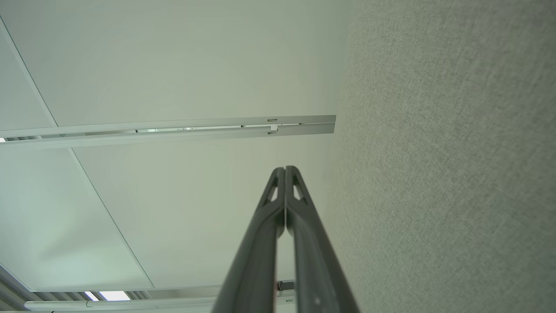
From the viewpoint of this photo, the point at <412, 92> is 18.4cm away.
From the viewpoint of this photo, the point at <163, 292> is 133.6cm away.
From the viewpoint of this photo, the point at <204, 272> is 123.0cm away.
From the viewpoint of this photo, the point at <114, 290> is 128.3cm away.
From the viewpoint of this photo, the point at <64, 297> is 133.9cm away.
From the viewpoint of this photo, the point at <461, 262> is 14.4cm away.
